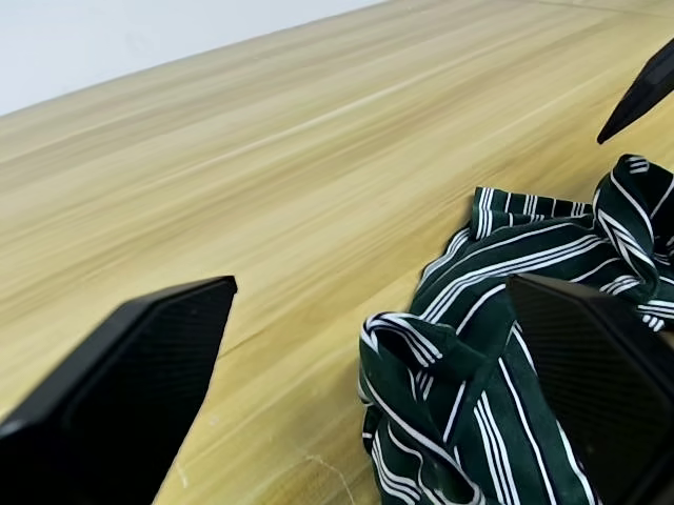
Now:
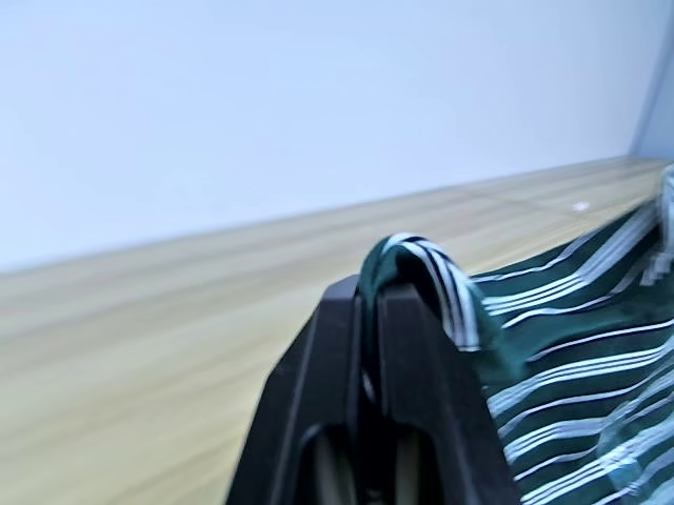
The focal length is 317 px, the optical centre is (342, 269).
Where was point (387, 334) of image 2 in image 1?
on the gripper
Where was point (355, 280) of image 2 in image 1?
moved
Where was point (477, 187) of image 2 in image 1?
out of view
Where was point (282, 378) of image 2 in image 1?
on the gripper
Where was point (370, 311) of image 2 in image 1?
on the gripper
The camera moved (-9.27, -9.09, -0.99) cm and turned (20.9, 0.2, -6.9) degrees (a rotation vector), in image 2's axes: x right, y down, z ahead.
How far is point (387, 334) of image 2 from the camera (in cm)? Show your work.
In image 1: it moves with the camera, so can't triangulate
Depth ≈ 6.5 cm
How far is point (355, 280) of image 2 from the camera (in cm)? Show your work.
In image 1: it moved, so can't triangulate
Depth ≈ 8.2 cm
